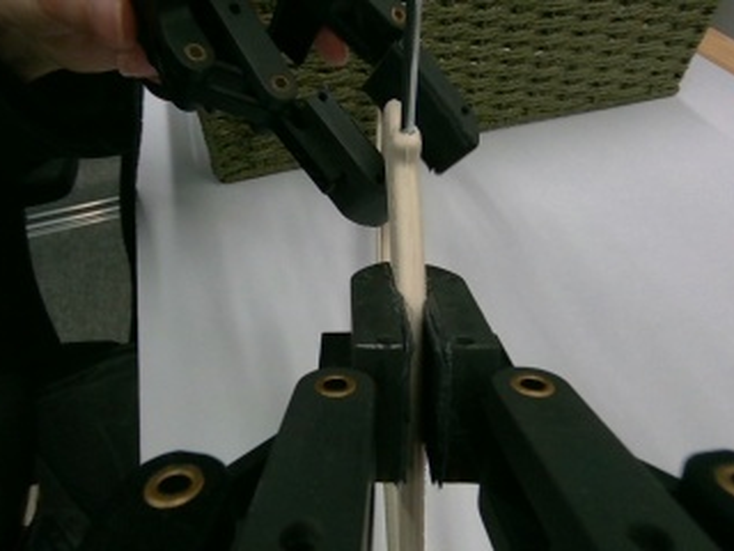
Operator: How far back from the lens is point column 728, row 267? In millimetres, please.
Robot: Approx. 285 mm.
Operator: Tell me the distance from the viewpoint to point column 457, row 412. In millimetres, please.
Robot: Approx. 78 mm.
Operator: For this image, determine the depth of point column 102, row 189. In millimetres, please.
Robot: Approx. 1425 mm.
Operator: How far from the camera would you say point column 469, row 90 is? In millimetres, please.
Robot: Approx. 355 mm.
Operator: What's the distance to point column 549, row 58 from the camera position? In millimetres, please.
Robot: Approx. 348 mm.
Operator: the camera and point column 583, row 83 more than 700 mm apart? (Y/N)
Robot: N.
